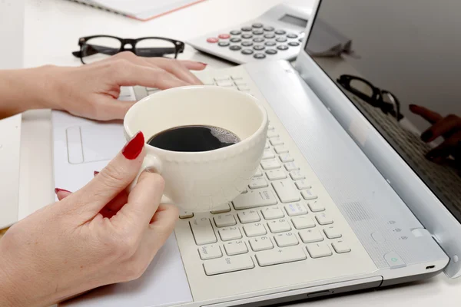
The longest measurement of the keyboard key at (228, 265) is around 3.7 centimeters.
Width-wise, the white coffee cup comes in at 10.6 centimeters.
Measured from the camera, the calculator is 89.8 centimeters away.
The Euclidean distance from the keyboard key at (228, 265) to the glasses lens at (156, 48) measures 40.7 centimeters.
